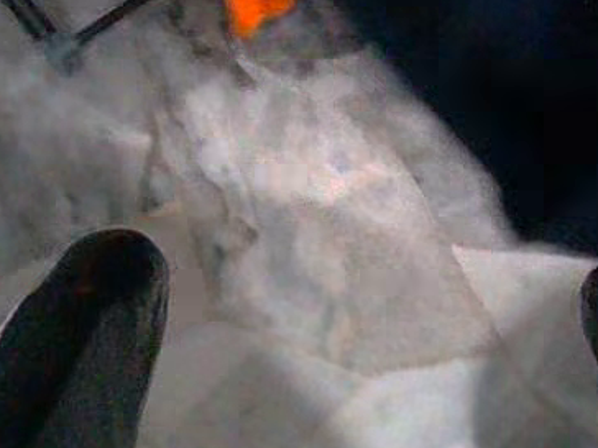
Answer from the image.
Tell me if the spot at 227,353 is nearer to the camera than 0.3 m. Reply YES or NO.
NO.
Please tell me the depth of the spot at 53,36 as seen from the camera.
1.084 m.
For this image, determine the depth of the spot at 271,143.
0.959 m.
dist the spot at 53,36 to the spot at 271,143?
0.414 m.
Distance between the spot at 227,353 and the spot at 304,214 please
0.208 m.
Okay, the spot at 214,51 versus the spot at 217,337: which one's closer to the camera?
The spot at 217,337.
